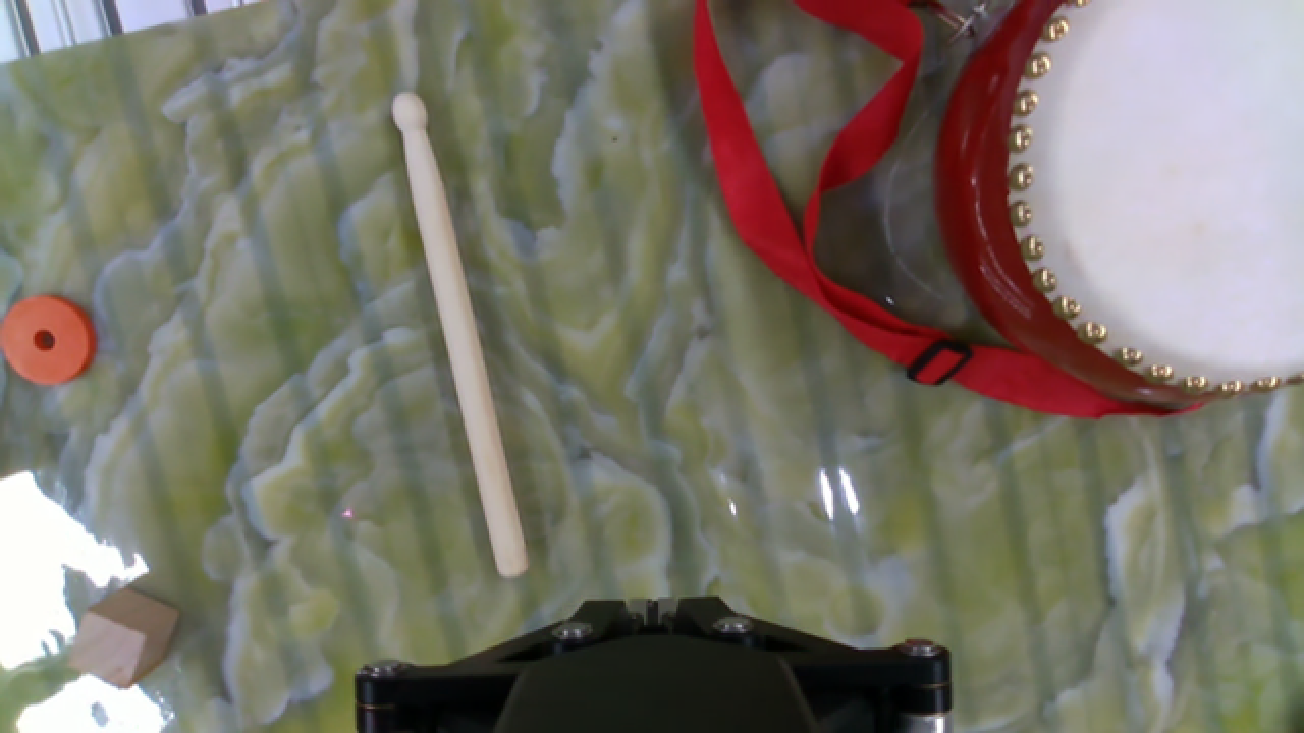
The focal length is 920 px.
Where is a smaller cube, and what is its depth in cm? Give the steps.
Position in the image: (129, 622)
Edges: (82, 619), (164, 655)
Size in pixels = √((164 − 82)² + (655 − 619)²) = 90 px
Real size ≈ 4.0 cm
Depth = focal length × real size / size in pixels = 920 × 4.0 / 90 = 40.9 cm
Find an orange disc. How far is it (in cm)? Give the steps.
Position in the image: (47, 328)
Edges: (48, 296), (48, 383)
Size in pixels = 383 − 296 = 87 px
Real size ≈ 4.1 cm
Depth = focal length × real size / size in pixels = 920 × 4.1 / 87 = 43.4 cm
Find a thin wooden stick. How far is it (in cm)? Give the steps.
Position in the image: (410, 110)
Edges: (406, 95), (516, 575)
Size in pixels = √((516 − 406)² + (575 − 95)²) = 492 px
Real size ≈ 22.8 cm
Depth = focal length × real size / size in pixels = 920 × 22.8 / 492 = 42.6 cm
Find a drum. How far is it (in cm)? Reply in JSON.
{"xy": [1121, 172], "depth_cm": 31.6}
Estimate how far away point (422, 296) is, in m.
0.435
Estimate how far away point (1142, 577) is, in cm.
45.2
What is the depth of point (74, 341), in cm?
43.3
